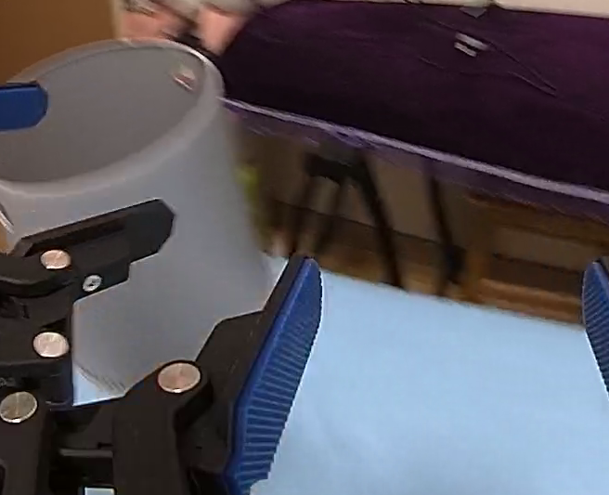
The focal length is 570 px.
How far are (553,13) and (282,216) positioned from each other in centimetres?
74.2

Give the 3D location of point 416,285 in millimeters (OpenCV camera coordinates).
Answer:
(241, 85, 1236)

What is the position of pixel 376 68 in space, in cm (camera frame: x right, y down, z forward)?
(9.3, -23.9, 73.2)

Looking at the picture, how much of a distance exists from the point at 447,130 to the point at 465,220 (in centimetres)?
48.4

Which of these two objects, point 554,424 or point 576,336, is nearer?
point 554,424

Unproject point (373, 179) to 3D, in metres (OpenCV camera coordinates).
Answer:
(0.098, -0.096, 0.800)

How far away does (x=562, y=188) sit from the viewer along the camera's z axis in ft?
2.192

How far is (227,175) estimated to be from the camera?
0.453 meters

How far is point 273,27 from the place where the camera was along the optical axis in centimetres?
84.3

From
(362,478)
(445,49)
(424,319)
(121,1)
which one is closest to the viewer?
(362,478)

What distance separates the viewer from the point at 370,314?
0.623 m

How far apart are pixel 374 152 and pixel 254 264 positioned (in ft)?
0.995

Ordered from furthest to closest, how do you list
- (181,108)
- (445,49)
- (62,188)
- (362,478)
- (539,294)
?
(539,294)
(445,49)
(181,108)
(362,478)
(62,188)

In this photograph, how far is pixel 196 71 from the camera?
478 millimetres

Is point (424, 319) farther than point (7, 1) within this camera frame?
No

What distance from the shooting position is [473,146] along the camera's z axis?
0.689 meters

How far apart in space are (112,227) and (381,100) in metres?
0.612

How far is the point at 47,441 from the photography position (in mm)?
83

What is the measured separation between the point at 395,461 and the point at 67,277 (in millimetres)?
435

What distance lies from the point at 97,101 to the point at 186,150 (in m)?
0.207

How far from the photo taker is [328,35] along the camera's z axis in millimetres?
806

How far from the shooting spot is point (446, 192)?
110.8 centimetres

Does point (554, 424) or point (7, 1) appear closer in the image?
point (554, 424)
